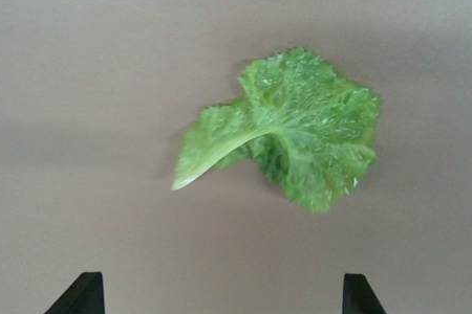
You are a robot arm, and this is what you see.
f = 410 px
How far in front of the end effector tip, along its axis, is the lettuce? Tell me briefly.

161mm or so.

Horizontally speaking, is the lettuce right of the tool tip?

Yes.

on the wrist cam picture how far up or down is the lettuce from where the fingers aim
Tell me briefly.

I'd say 68mm up.

